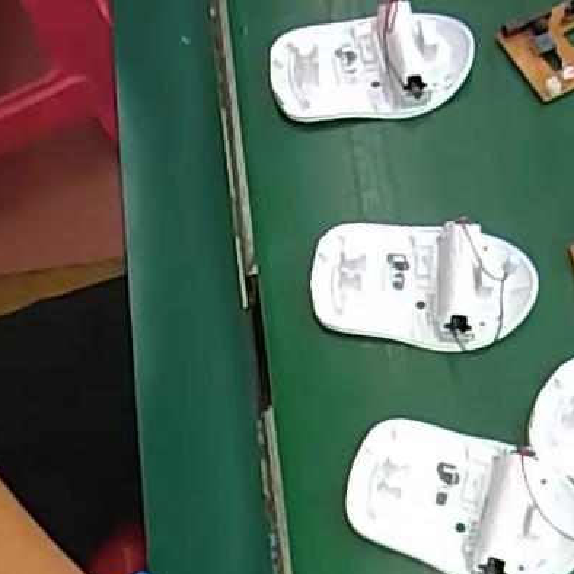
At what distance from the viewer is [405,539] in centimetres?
34.4

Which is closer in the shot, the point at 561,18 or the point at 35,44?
the point at 561,18

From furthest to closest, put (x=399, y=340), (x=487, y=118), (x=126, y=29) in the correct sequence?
(x=126, y=29), (x=487, y=118), (x=399, y=340)

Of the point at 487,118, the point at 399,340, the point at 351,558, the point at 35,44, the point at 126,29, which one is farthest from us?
the point at 35,44

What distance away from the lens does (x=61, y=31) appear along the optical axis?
1.38 metres

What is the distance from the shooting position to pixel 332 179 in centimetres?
41.1

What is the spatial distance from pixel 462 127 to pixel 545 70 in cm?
5.2

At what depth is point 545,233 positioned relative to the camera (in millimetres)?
392

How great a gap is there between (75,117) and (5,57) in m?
0.28

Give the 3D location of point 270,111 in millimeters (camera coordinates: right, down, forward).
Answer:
(-8, -85, 434)

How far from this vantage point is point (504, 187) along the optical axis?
401 mm

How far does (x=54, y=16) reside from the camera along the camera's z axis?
1.35 metres

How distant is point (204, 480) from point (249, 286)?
94 mm

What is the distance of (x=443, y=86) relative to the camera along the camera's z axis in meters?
0.43

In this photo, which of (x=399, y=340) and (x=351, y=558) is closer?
(x=351, y=558)

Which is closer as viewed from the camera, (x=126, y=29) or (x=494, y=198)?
(x=494, y=198)

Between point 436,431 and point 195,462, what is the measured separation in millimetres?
119

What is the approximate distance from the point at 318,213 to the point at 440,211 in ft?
0.18

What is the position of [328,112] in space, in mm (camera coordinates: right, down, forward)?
(21, -85, 432)

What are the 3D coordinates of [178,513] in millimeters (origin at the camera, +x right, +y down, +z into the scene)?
(-51, 106, 401)

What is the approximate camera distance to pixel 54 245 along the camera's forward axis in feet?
4.60

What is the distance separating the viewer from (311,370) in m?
0.38

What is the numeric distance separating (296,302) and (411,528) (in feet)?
0.37
